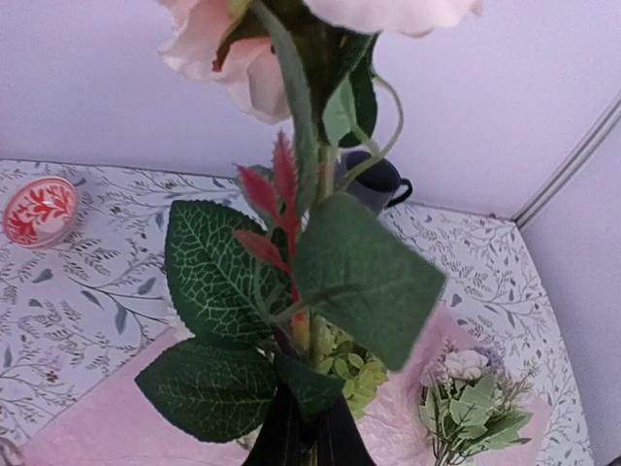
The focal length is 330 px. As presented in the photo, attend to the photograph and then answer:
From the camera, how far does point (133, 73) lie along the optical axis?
36.7 cm

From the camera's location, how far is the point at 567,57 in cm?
37.8

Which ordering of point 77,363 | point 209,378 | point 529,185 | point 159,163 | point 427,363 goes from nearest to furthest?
point 209,378, point 77,363, point 427,363, point 159,163, point 529,185

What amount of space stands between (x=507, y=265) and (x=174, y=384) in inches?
26.17

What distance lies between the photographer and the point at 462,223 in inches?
24.23

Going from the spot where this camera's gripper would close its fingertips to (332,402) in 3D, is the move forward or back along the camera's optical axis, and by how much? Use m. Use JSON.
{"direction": "back", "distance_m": 0.017}

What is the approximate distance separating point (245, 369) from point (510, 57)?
20.98 inches

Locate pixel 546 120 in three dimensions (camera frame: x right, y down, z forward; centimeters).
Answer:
(44.4, -20.0, 48.2)

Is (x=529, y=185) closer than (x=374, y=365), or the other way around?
(x=374, y=365)

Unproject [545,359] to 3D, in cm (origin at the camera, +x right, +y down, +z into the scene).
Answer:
(43.4, 23.9, 46.3)

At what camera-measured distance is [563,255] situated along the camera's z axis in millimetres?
581

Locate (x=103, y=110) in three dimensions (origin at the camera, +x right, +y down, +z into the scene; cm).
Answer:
(-29.8, -17.3, 39.9)

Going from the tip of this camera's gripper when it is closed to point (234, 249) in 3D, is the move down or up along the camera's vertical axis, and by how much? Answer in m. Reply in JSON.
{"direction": "up", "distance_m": 0.046}

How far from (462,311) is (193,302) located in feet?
1.615

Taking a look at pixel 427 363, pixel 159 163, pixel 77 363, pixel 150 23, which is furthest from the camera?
pixel 159 163

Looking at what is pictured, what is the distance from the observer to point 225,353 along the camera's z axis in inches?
3.77

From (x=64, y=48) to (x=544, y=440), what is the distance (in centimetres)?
91.9

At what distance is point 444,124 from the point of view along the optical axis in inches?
19.16

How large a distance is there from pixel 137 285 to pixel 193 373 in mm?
330

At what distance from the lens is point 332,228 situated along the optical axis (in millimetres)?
84

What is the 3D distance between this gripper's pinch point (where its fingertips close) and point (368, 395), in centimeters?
23.6

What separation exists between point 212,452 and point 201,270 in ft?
0.973

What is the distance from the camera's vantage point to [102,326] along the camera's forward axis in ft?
1.074

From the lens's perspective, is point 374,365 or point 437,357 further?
point 437,357

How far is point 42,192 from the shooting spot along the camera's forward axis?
36.0cm

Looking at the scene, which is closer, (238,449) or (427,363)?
(238,449)

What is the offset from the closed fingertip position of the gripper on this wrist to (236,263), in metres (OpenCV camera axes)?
(-0.021, -0.041, 0.002)
